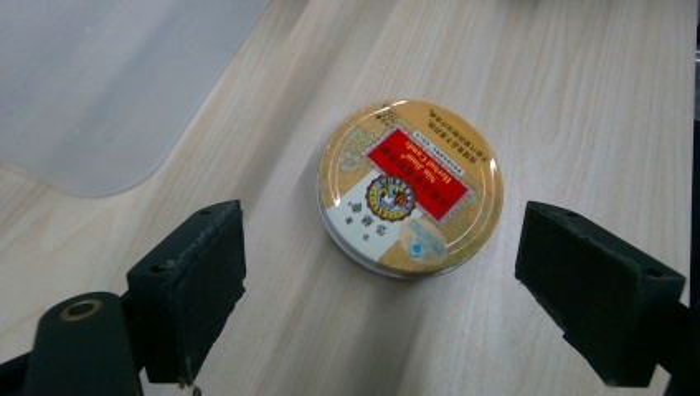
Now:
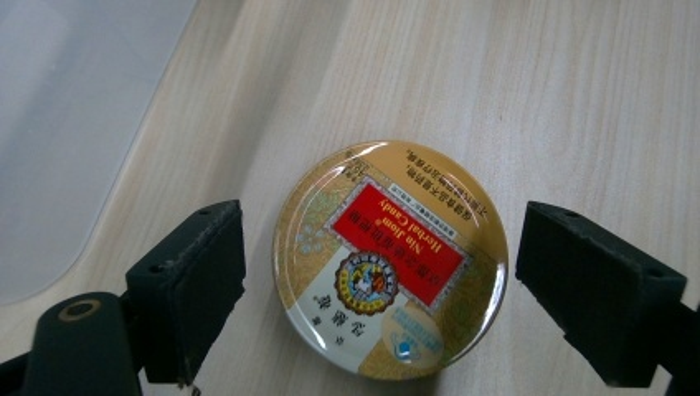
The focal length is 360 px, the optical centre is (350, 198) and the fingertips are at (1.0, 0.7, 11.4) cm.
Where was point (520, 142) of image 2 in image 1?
[518, 127]
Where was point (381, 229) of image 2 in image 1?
[405, 161]
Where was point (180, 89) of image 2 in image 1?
[251, 58]
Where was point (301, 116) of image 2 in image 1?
[344, 89]
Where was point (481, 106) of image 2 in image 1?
[489, 97]
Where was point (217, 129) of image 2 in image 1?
[277, 89]
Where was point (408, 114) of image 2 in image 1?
[430, 97]
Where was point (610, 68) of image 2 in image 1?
[594, 83]
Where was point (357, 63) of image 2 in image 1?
[392, 56]
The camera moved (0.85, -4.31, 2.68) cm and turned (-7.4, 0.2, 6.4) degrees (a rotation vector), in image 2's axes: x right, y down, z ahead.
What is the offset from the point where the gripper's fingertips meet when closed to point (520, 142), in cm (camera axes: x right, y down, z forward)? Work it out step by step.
In image 1: (518, 127)
Lens distortion: small
Without the rotation = (518, 127) rotated by (7.4, -0.2, -6.4) degrees = (511, 58)
Parallax in y = 58 - 142 = -84 px
Pixels from centre = 58 - 198 = -140 px
Depth = (focal length × move down - pixels from centre × move ahead) / parallax = (360 × (-4.31) - (-140) × 2.68) / (-84) = (-1551.6 - (-375.2)) / (-84) = -1176.4 / (-84) = 14.0 cm
Right of the camera = (x - centre x) × depth / focal length = (520 - 350) × 14.0 / 360 = 6.6 cm
Down from the camera = (y - centre y) × depth / focal length = (142 - 198) × 14.0 / 360 = -2.2 cm
Offset = (right, down, depth) - fingertips = (6.6, -2.2, 14.0) - (1.0, 0.7, 11.4) = (5.6, -2.9, 2.6) cm
Between the fingers? no
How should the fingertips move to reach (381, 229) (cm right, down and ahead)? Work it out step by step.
In image 1: (405, 161)
Lens distortion: small
Without the rotation = (405, 161) rotated by (7.4, -0.2, -6.4) degrees = (398, 107)
Parallax in y = 107 - 229 = -122 px
Pixels from centre = 107 - 198 = -91 px
Depth = (focal length × move down - pixels from centre × move ahead) / parallax = (360 × (-4.31) - (-91) × 2.68) / (-122) = (-1551.6 - (-243.88)) / (-122) = -1307.72 / (-122) = 10.7 cm
Right of the camera = (x - centre x) × depth / focal length = (381 - 350) × 10.7 / 360 = 0.9 cm
Down from the camera = (y - centre y) × depth / focal length = (229 - 198) × 10.7 / 360 = 0.9 cm
Offset = (right, down, depth) - fingertips = (0.9, 0.9, 10.7) - (1.0, 0.7, 11.4) = (-0.1, 0.2, -0.7) cm
Between the fingers? yes
